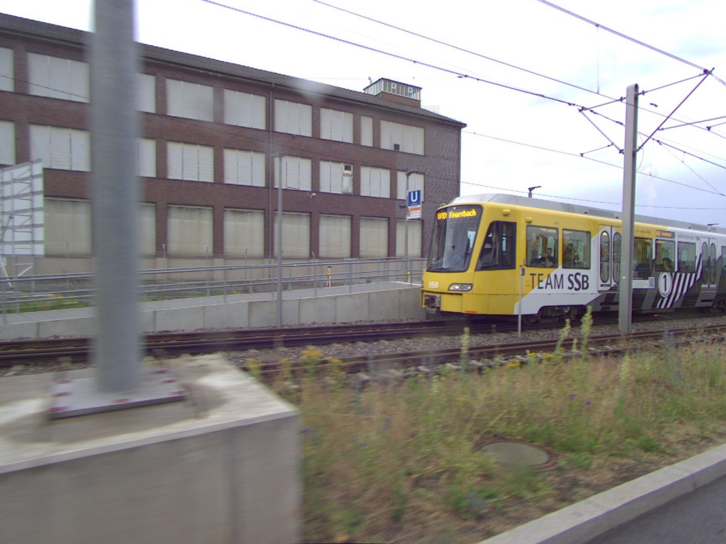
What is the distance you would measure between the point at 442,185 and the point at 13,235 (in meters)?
37.9

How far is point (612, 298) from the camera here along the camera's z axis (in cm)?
1620

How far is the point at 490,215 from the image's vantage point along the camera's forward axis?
1228 centimetres

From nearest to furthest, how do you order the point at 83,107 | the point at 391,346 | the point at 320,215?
the point at 83,107, the point at 391,346, the point at 320,215

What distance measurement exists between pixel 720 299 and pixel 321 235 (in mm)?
27255

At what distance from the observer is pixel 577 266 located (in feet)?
47.2

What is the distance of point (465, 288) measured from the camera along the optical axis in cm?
1199

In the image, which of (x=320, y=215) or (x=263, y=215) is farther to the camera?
(x=320, y=215)

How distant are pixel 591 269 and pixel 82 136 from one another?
15.4 meters

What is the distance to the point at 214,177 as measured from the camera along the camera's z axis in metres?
33.7

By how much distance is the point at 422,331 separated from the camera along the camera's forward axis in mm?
11602

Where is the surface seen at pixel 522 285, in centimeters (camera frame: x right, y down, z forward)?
(454, 38, 1295)

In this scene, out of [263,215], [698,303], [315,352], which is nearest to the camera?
[315,352]

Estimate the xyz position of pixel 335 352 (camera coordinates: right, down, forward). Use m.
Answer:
(-0.55, 1.55, 8.88)

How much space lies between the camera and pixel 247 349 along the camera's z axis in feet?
28.9

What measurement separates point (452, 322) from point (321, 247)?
88.8 ft

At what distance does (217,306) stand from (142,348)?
355cm

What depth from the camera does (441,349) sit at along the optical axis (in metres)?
9.28

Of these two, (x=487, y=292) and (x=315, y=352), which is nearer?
(x=315, y=352)

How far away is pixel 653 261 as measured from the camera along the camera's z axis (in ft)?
59.1

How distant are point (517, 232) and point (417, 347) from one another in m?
5.62

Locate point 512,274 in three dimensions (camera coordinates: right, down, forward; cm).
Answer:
(422, 6, 1275)

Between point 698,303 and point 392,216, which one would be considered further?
point 392,216
